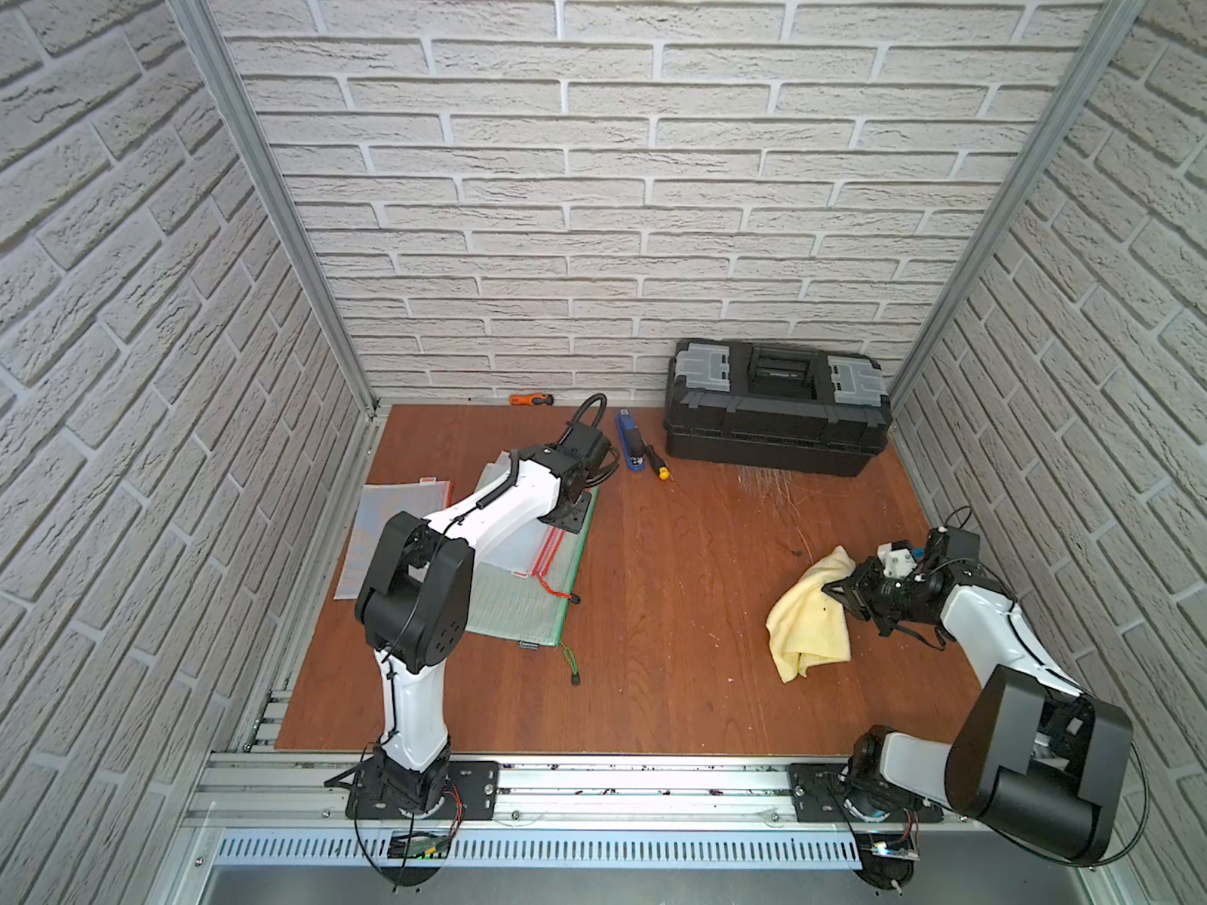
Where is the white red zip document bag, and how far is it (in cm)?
(529, 549), 99.4 cm
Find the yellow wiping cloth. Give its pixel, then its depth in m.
(807, 629), 0.856 m
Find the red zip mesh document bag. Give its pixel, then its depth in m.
(376, 500), 1.085 m
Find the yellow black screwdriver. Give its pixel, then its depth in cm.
(662, 470), 108.5 cm
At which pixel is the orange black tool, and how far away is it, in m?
(514, 400), 1.250 m
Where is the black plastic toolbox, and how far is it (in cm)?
(732, 404), 100.0 cm
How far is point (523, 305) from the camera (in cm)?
108.1
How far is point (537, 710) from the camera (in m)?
0.825
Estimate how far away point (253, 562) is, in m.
0.870
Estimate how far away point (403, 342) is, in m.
1.152
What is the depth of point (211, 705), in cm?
78.0
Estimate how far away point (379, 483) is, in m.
1.087
